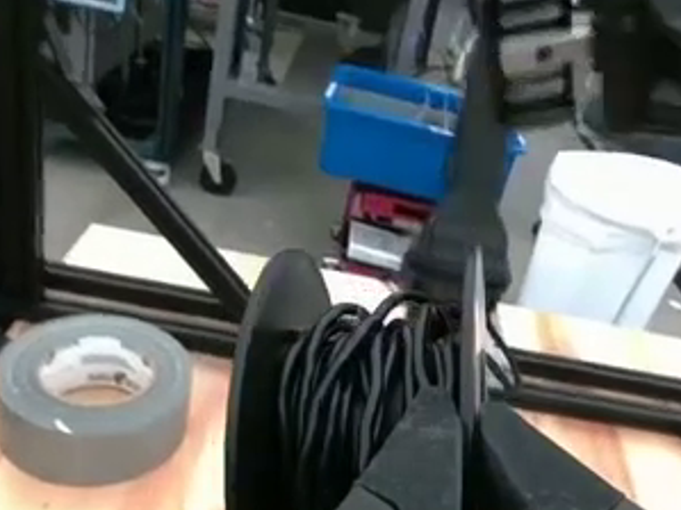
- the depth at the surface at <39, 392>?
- Roughly 20.1 in
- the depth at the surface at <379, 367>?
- Roughly 5.3 in
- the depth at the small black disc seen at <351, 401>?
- Roughly 5.3 in
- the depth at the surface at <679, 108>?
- Roughly 9.3 in
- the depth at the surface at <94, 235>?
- Roughly 31.0 in
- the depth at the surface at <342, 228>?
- Roughly 90.6 in
